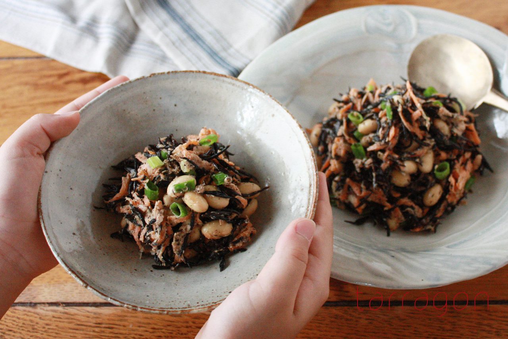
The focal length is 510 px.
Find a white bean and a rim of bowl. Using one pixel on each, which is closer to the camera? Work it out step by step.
White bean: pixel (216, 229), depth ≈ 28.8 cm
Rim of bowl: pixel (193, 308), depth ≈ 25.3 cm
Comparison: 25.3 < 28.8
Closer to the camera: rim of bowl
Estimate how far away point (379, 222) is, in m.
0.371
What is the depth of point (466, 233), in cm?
35.2
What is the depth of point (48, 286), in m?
0.351
